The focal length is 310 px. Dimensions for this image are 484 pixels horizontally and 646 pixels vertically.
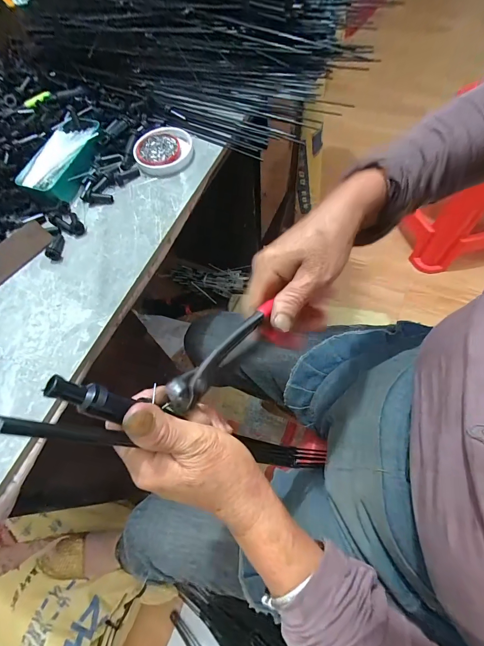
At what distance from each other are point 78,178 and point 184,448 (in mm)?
462

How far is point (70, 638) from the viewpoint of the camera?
661 millimetres

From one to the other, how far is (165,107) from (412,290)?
1.145 meters

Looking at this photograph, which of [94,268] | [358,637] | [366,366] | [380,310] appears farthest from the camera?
[380,310]

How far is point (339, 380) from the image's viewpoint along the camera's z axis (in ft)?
1.556

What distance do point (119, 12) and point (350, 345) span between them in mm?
695

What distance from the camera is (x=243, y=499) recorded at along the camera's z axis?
0.201m

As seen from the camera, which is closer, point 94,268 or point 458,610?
point 458,610

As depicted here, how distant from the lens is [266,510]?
0.204 m

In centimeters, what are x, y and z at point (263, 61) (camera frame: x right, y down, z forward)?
(3.5, -42.8, 52.4)

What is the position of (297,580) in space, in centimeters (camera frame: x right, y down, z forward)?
(3.5, 16.3, 19.3)

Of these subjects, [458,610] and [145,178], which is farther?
[145,178]

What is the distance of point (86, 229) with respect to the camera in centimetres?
44.0

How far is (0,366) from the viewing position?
356 mm

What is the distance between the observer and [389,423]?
0.313 meters

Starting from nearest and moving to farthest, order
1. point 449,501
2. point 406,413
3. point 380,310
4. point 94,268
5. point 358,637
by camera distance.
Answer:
point 358,637 < point 449,501 < point 406,413 < point 94,268 < point 380,310

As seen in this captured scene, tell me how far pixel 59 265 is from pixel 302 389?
15.82 inches

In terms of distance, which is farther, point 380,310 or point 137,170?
point 380,310

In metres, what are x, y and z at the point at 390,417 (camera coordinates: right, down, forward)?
(0.149, 0.096, 0.315)

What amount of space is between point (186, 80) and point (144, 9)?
12.8cm

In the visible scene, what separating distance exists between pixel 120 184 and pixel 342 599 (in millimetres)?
541

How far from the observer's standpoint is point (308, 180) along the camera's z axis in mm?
1362

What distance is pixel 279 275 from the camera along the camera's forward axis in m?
0.253
